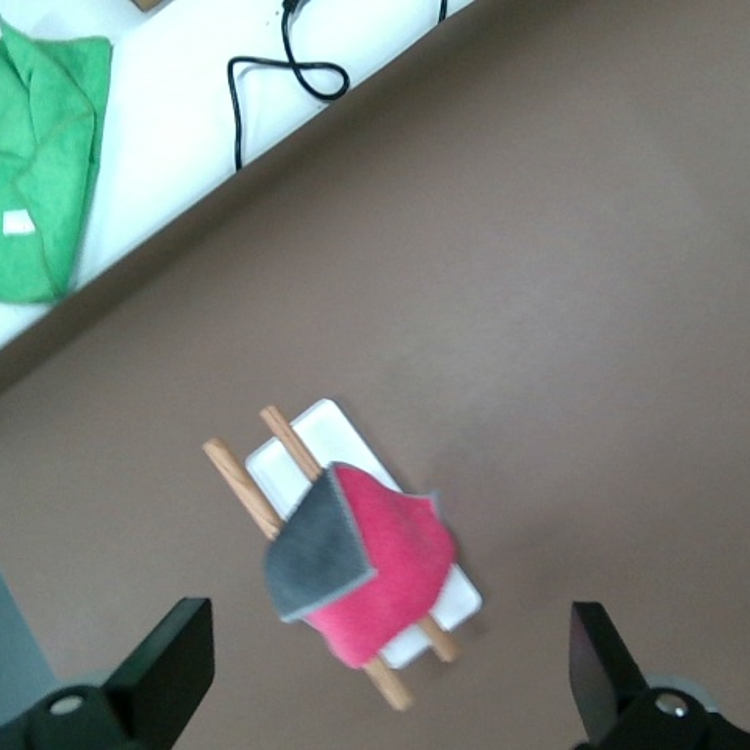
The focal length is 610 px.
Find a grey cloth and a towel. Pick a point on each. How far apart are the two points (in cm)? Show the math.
Grey cloth: at (314, 561), depth ≈ 42.3 cm
Towel: at (38, 94), depth ≈ 59.4 cm
Offset in the image plane ≈ 51.3 cm
Depth offset = 59.4 − 42.3 = 17.1 cm
Straight-line distance = √(offset in the image plane² + depth offset²) = √(51.3² + 17.1²) = 54.1 cm
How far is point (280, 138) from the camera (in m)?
0.594
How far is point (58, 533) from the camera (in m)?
0.595
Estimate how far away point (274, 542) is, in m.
0.426
